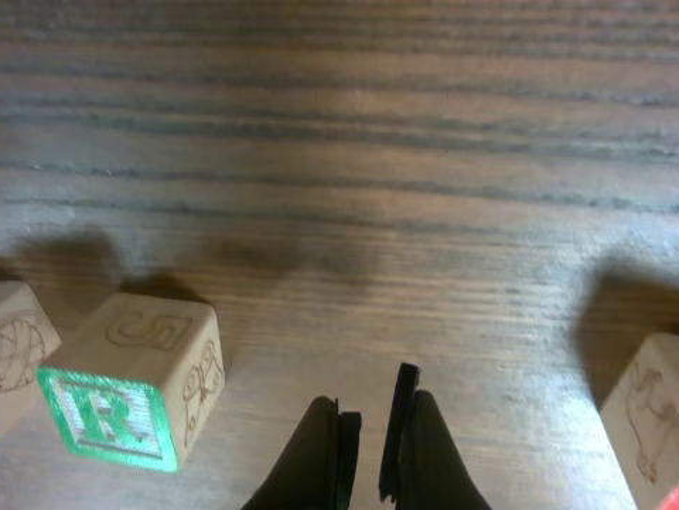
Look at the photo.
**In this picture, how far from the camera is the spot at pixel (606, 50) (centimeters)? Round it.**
about 8 cm

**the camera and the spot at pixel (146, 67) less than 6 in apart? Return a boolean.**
true

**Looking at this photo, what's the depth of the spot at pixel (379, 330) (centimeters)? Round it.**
about 12 cm

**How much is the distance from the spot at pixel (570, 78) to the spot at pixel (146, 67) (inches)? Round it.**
about 3 in

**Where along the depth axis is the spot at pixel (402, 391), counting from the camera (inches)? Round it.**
about 3 in

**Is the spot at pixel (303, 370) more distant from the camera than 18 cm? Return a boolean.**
false

